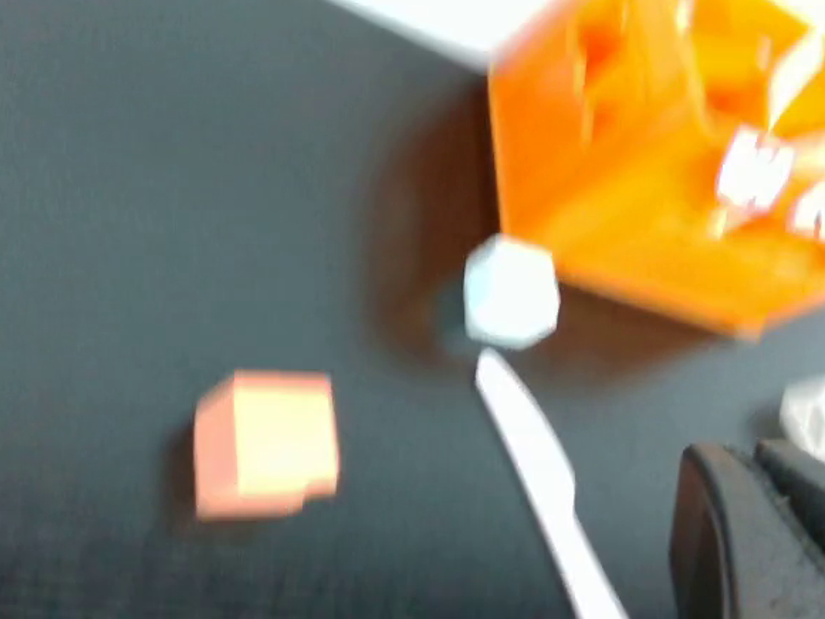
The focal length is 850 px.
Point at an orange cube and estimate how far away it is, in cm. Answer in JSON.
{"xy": [266, 435], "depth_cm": 30.4}
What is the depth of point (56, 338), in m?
0.318
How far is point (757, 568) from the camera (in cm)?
8.0
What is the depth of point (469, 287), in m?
0.440
